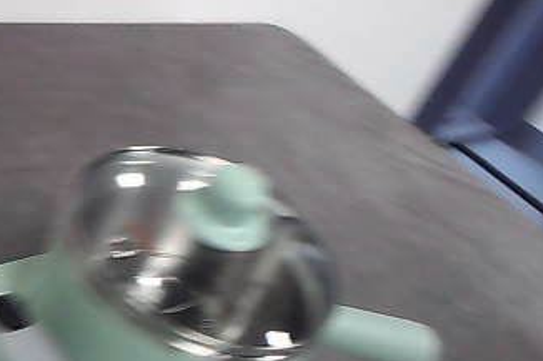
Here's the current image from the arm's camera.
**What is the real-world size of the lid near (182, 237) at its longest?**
Probably 15.2 centimetres.

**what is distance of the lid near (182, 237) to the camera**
The camera is 41.7 centimetres from the lid near (182, 237).

